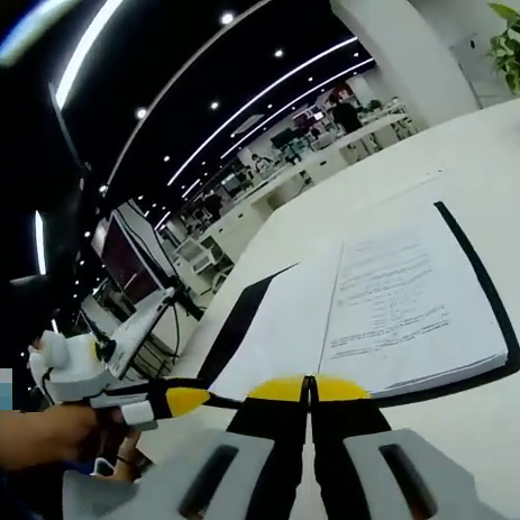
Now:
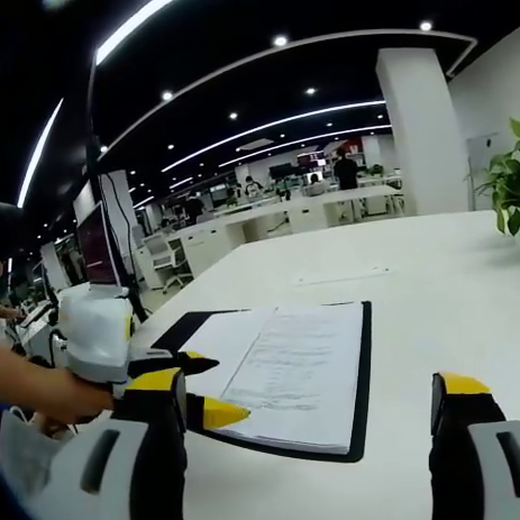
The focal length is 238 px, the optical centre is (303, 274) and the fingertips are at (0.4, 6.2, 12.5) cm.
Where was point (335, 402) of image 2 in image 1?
[466, 306]
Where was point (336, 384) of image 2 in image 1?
[456, 286]
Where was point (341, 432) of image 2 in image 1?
[492, 338]
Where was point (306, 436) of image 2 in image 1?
[450, 362]
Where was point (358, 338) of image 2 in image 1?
[451, 234]
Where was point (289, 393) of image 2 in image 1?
[405, 319]
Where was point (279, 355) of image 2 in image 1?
[371, 283]
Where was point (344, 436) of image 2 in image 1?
[496, 341]
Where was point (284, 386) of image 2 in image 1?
[395, 314]
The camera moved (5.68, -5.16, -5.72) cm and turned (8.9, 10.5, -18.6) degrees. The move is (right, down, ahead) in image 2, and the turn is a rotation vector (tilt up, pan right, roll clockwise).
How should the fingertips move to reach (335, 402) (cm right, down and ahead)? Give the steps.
Match in image 1: (466, 306)
Lens distortion: too large to triangulate
Depth by eye ≈ 24.9 cm
Right of the camera ≈ 3.8 cm
Down from the camera ≈ 15.1 cm
Offset = (right, down, depth) - fingertips = (3.8, 15.1, 24.9) - (0.4, 6.2, 12.5) = (3.4, 8.9, 12.4) cm
Would closing now pinch that exact spot? no
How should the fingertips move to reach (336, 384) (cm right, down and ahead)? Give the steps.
Match in image 1: (456, 286)
Lens distortion: too large to triangulate
Depth by eye ≈ 27.7 cm
Right of the camera ≈ 4.2 cm
Down from the camera ≈ 14.0 cm
Offset = (right, down, depth) - fingertips = (4.2, 14.0, 27.7) - (0.4, 6.2, 12.5) = (3.8, 7.8, 15.2) cm
Would closing now pinch that exact spot? no
